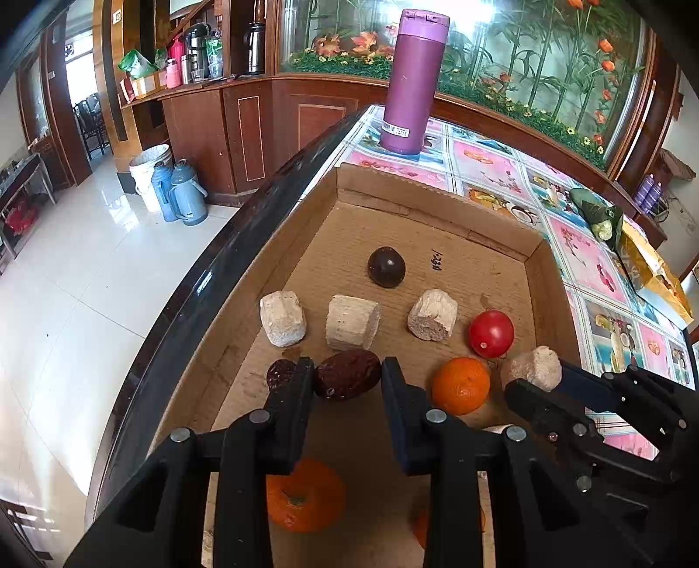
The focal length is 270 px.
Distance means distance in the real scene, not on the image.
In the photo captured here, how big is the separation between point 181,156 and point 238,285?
1552 mm

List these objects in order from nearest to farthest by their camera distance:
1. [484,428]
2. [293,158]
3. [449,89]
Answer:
[484,428] < [293,158] < [449,89]

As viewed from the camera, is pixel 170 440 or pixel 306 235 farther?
pixel 306 235

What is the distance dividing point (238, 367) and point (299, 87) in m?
1.27

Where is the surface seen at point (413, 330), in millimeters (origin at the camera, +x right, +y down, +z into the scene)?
(39, 22, 155)

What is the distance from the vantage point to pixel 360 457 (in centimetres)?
11.7

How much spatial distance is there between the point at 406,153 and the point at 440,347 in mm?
290

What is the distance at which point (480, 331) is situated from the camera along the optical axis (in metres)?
0.14

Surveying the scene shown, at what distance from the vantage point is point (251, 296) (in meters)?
0.14

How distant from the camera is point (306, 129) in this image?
3.675 ft

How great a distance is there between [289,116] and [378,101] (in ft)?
1.42

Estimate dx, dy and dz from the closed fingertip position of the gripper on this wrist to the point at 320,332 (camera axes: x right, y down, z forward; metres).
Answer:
(-0.016, -0.012, 0.026)

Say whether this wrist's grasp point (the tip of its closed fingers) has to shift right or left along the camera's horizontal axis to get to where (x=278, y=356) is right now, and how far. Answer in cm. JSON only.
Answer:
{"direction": "left", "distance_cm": 3.9}

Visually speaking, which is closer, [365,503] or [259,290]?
[365,503]

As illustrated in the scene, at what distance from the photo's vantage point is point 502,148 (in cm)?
39.4

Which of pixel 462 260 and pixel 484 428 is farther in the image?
pixel 462 260

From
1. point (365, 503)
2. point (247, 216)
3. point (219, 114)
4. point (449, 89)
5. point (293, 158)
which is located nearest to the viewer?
point (365, 503)

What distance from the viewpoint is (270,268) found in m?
0.16

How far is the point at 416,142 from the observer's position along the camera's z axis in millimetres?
323

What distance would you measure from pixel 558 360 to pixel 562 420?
0.130 ft

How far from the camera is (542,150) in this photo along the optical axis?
34.33 inches

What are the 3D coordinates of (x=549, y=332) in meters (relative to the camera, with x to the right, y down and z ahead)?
(0.151, 0.029, 0.159)

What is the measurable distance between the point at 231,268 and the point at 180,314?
52 mm

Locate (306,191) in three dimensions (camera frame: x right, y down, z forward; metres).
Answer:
(-0.039, -0.097, 0.240)

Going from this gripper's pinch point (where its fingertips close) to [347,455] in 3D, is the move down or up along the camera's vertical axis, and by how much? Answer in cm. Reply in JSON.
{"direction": "down", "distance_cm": 4.6}

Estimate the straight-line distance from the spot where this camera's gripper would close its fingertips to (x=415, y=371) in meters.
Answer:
0.04

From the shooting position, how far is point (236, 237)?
0.21 m
